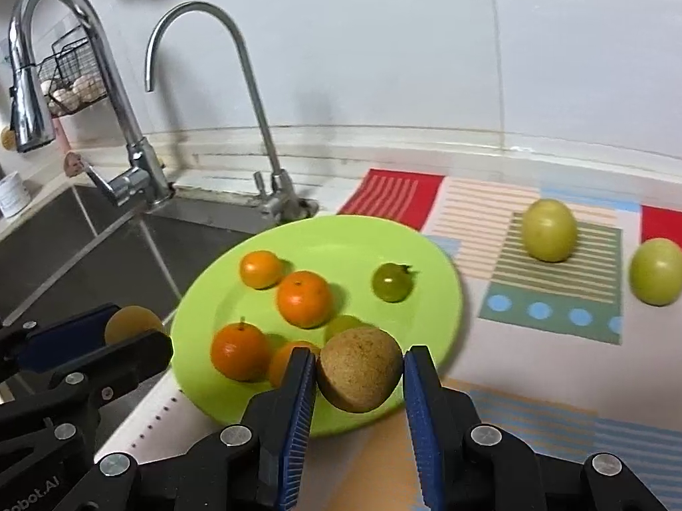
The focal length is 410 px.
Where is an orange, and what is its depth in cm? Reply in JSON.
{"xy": [303, 296], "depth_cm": 28.0}
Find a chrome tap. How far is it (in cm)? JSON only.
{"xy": [33, 127], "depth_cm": 28.9}
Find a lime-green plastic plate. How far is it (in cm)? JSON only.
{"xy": [343, 250], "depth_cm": 35.5}
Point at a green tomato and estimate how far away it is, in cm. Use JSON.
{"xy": [657, 266], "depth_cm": 23.5}
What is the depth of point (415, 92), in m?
0.399
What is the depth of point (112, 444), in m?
0.227
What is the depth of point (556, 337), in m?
0.251
